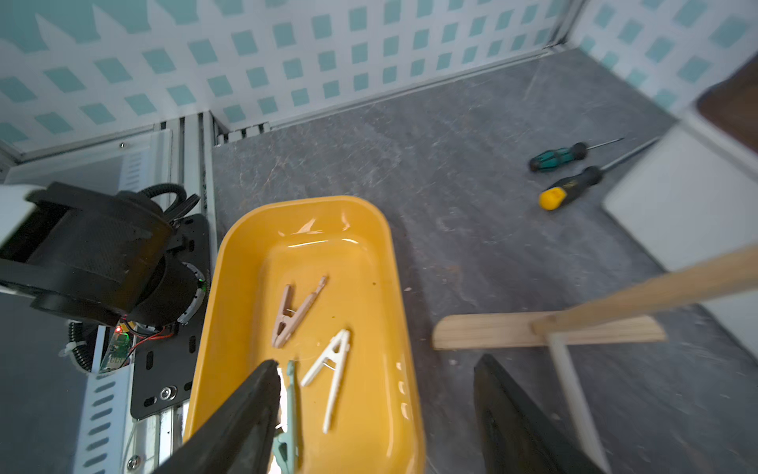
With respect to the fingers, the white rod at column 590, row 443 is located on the right.
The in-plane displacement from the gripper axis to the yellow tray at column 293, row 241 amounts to 9.7 centimetres left and 6.4 centimetres down.
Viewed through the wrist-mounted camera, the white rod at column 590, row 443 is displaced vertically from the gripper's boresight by 15.0 centimetres down.
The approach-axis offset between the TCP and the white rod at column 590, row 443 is 5.8 centimetres.
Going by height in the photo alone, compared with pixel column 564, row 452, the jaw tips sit higher.
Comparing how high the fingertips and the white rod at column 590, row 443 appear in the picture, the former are higher.
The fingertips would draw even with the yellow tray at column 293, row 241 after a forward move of 21.3 centimetres.
